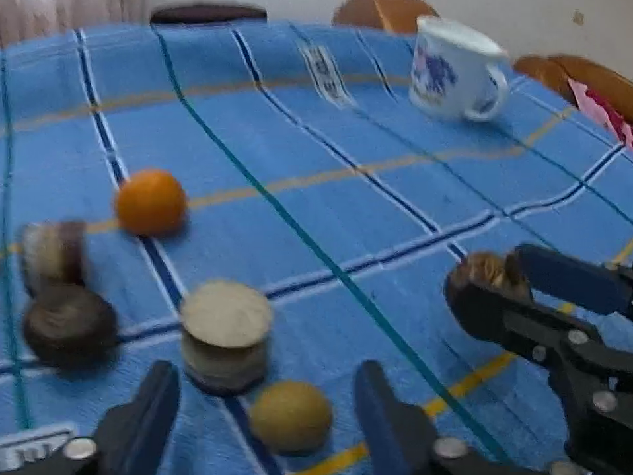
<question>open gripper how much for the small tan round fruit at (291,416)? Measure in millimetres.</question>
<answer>About 28 mm.</answer>
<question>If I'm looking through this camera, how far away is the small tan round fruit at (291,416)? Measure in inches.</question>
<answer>About 4.8 in.</answer>
